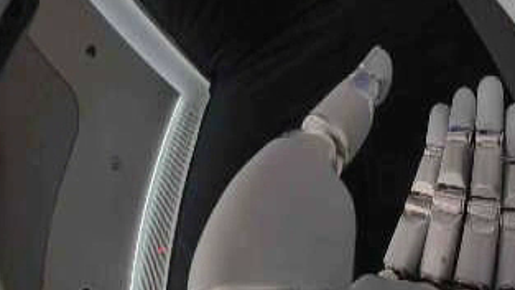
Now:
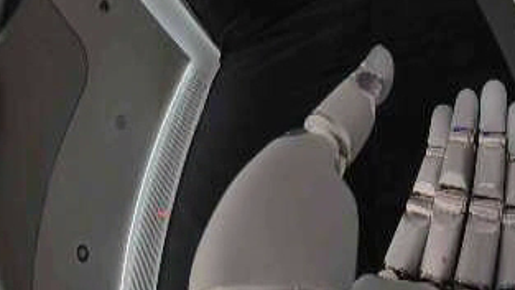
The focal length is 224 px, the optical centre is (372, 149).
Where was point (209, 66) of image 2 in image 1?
[199, 98]
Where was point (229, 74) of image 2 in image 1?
[220, 103]
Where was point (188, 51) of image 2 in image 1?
[177, 86]
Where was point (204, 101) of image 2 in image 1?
[198, 132]
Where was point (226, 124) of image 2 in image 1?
[219, 153]
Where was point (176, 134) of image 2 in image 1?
[172, 168]
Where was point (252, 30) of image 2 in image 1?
[239, 57]
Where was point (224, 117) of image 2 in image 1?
[217, 147]
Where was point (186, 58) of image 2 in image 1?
[176, 92]
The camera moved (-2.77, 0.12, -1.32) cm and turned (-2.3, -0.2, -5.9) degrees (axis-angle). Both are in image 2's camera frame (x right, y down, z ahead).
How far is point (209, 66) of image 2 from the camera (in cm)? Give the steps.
In image 1: (199, 98)
Lens distortion: too large to triangulate
Depth by eye ≈ 154.9 cm
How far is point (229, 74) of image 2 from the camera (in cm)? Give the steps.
In image 1: (220, 103)
Lens distortion: too large to triangulate
Depth by eye ≈ 141.7 cm
